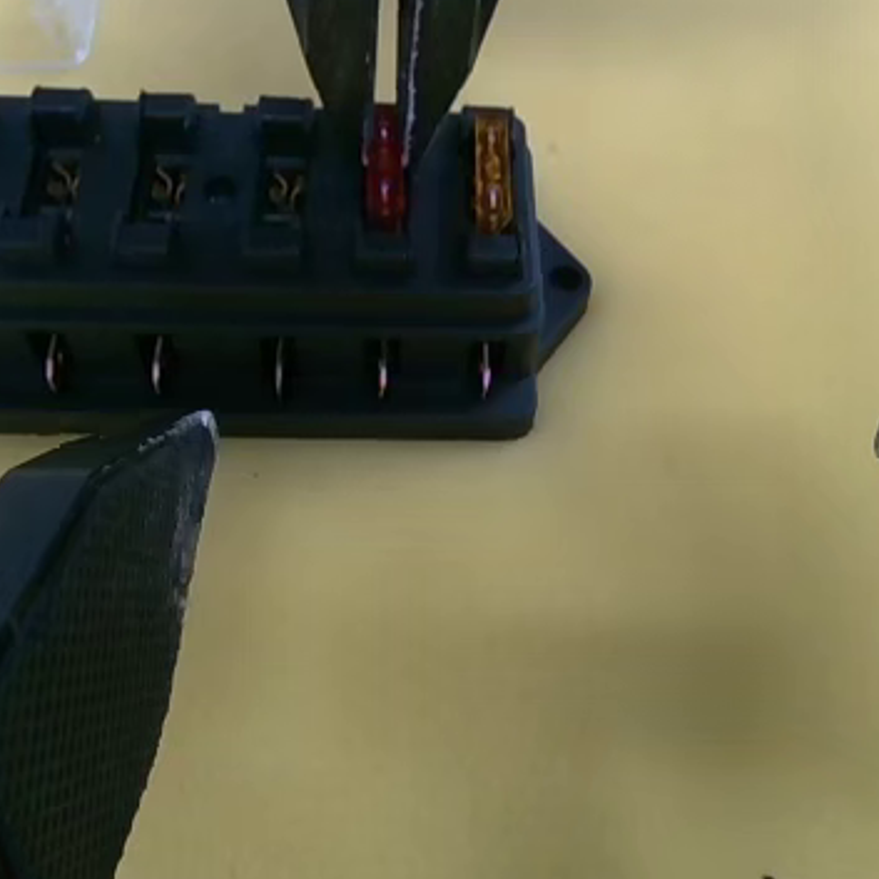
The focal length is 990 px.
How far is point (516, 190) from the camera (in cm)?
13.4
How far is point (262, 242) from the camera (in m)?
0.127
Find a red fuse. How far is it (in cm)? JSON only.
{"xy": [384, 155], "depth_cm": 12.9}
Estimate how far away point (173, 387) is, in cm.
14.0
